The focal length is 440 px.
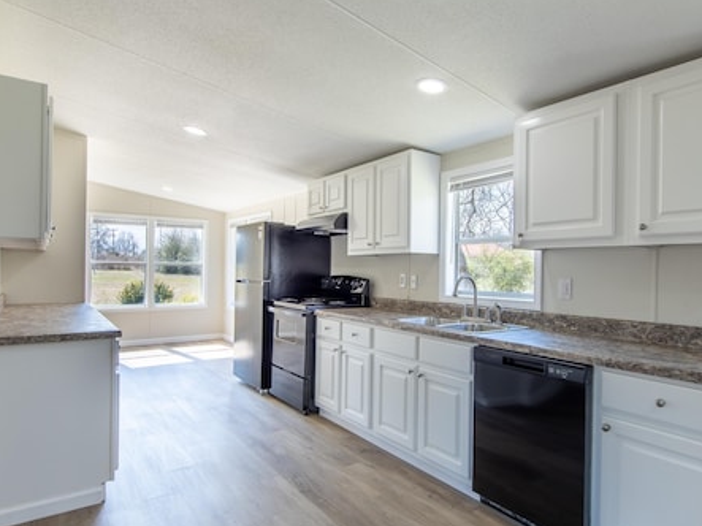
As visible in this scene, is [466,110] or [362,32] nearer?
[362,32]

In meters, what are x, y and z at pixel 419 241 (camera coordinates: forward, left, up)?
(3.36, -0.53, 0.16)

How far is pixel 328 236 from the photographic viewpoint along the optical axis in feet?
15.7

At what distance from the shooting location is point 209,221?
7.43m

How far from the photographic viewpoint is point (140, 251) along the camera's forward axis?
6.94 meters

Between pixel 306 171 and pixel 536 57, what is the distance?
2806 millimetres

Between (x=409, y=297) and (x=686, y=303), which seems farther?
(x=409, y=297)

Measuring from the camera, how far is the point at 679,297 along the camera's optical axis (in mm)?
2051

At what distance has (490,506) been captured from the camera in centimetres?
227

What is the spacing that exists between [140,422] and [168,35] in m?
2.82

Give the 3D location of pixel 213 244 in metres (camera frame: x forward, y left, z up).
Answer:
(7.48, 2.26, 0.30)

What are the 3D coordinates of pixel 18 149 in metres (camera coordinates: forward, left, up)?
(2.23, 1.59, 0.55)

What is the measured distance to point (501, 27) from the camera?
6.07ft

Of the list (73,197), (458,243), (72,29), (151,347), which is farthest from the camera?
(151,347)

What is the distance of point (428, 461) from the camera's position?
265 centimetres

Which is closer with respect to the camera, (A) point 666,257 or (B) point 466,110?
(A) point 666,257

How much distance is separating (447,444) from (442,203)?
180 centimetres

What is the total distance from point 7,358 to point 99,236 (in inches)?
196

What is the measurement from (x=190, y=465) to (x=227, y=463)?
0.72 ft

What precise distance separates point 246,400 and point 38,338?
2.23 metres

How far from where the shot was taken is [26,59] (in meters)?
2.88

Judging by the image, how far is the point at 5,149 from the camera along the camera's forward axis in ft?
7.25

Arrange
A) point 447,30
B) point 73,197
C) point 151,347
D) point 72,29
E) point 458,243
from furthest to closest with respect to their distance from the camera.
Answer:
1. point 151,347
2. point 73,197
3. point 458,243
4. point 72,29
5. point 447,30
